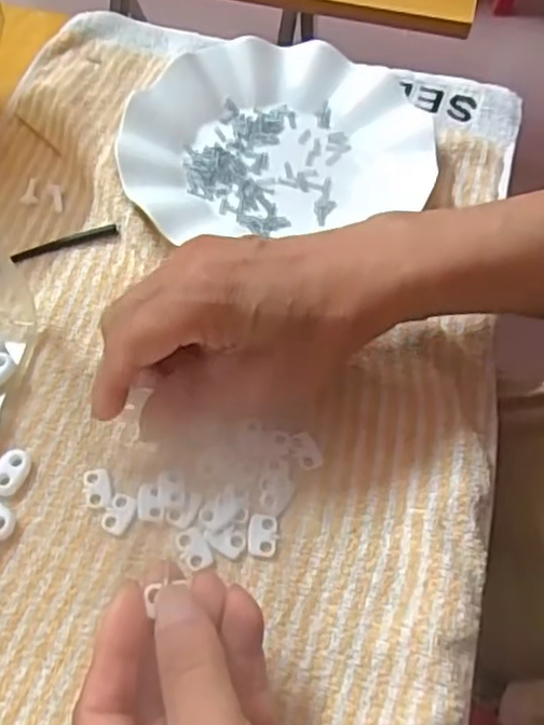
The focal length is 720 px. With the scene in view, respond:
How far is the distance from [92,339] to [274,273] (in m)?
0.125

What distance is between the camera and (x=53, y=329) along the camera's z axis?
0.373 meters

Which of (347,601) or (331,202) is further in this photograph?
(331,202)

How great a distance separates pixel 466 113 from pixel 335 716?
1.196 feet

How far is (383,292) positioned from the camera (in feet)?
0.998

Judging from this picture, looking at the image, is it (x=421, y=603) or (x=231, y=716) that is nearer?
(x=231, y=716)

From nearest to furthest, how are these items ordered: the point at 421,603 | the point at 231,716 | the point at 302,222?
the point at 231,716, the point at 421,603, the point at 302,222

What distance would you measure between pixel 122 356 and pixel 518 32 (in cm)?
133.1

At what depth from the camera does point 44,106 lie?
1.477ft

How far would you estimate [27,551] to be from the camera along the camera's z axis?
0.318 meters

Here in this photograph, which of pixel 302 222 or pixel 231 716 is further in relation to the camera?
pixel 302 222

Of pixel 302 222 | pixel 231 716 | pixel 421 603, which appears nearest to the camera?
pixel 231 716

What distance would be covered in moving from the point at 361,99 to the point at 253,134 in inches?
2.90

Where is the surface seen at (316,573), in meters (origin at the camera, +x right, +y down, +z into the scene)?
(0.017, 0.090, 0.328)

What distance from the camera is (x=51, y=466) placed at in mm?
338

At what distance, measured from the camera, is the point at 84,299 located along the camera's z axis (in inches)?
15.09

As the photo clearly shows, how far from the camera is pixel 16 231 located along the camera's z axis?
1.321 ft

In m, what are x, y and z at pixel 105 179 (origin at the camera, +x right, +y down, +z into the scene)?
(-0.101, -0.111, 0.416)

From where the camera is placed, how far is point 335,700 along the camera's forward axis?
1.001 ft

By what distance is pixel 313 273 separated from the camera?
299 mm

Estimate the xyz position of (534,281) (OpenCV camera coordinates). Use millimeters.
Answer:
(110, -37, 330)

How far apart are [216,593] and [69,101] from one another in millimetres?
331

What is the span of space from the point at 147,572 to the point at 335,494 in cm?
9.2
